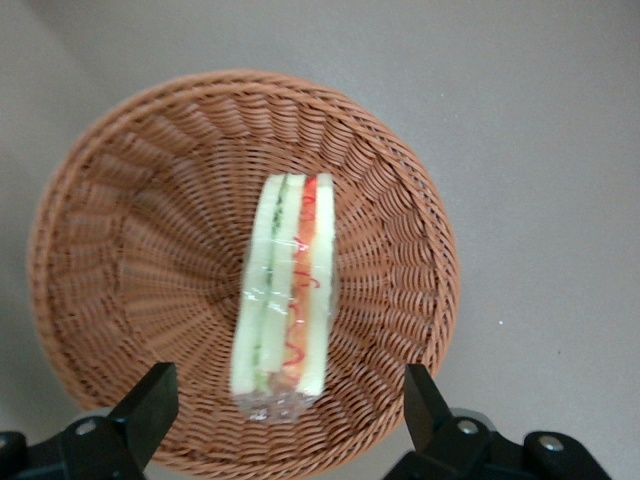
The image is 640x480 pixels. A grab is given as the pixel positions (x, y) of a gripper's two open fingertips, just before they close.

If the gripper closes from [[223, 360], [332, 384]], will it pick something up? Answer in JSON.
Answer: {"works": true}

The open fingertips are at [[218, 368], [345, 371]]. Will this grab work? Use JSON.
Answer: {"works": true}

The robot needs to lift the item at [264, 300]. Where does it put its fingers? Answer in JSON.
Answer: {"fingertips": [[216, 341], [352, 329]]}

